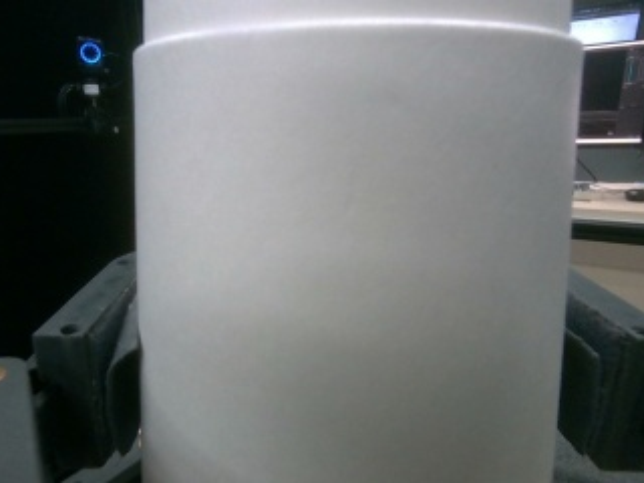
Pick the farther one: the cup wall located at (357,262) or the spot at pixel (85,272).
spot at pixel (85,272)
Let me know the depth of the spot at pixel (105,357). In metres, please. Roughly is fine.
0.07
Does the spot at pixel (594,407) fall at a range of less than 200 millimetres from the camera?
yes
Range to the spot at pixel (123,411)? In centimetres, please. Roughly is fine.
7
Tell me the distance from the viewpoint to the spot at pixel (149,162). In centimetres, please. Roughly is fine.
6
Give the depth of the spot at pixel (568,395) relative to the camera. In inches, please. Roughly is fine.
3
